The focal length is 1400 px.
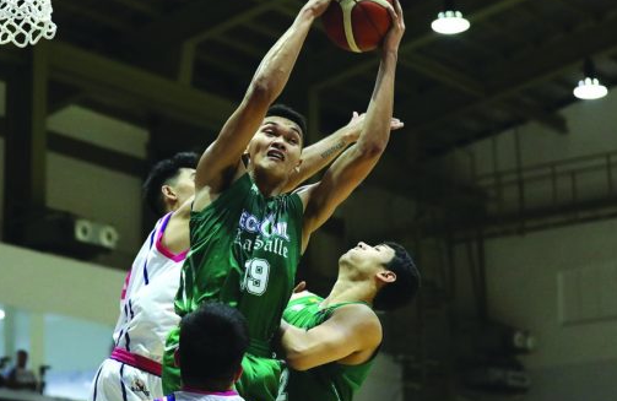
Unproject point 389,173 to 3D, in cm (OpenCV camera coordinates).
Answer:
(179, -60, 3110)

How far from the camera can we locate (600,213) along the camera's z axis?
30797mm

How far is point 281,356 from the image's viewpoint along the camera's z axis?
5799 millimetres

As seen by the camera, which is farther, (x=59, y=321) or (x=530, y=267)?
(x=530, y=267)

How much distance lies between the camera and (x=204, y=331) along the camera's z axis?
4692 mm

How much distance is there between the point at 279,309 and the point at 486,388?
2586cm

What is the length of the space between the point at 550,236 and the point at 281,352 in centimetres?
2659

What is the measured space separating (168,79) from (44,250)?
4.15m

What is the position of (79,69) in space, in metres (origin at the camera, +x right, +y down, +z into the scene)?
(-3.97, -2.27, 24.17)

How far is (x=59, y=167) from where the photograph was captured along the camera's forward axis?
27168mm

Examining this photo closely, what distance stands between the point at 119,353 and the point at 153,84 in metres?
18.5

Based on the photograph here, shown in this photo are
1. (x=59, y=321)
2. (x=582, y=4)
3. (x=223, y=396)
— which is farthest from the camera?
(x=582, y=4)

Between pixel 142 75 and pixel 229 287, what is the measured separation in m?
19.7

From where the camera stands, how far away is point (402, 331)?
3200 cm

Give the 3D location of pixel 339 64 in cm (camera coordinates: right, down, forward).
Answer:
(60, -267, 2751)

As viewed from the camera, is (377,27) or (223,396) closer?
(223,396)

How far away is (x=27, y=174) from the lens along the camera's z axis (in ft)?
76.7

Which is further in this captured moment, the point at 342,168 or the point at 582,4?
the point at 582,4

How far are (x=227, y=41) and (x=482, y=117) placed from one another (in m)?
7.84

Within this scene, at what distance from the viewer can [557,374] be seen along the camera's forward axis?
1227 inches

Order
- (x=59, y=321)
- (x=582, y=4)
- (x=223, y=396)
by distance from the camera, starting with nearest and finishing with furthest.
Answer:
1. (x=223, y=396)
2. (x=59, y=321)
3. (x=582, y=4)

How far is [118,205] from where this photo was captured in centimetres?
2817

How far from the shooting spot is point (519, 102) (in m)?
31.4
